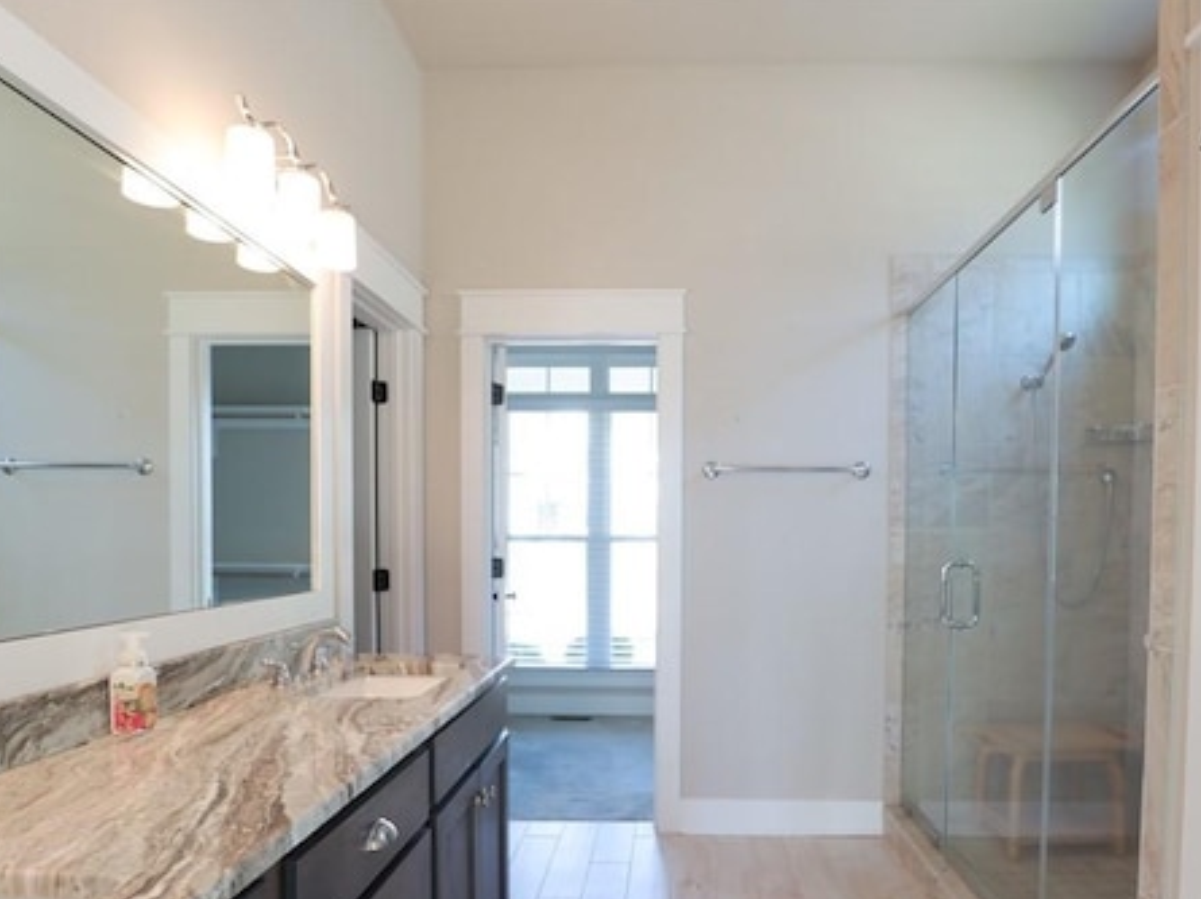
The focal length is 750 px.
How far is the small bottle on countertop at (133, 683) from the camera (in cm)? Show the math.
Edge pixels: (130, 633), (133, 734)
Real size ≈ 18.0 cm
Size in pixels = √((133 − 130)² + (734 − 633)²) = 101 px
Depth = focal length × real size ÷ size in pixels = 750 × 18.0 ÷ 101 = 133.7 cm
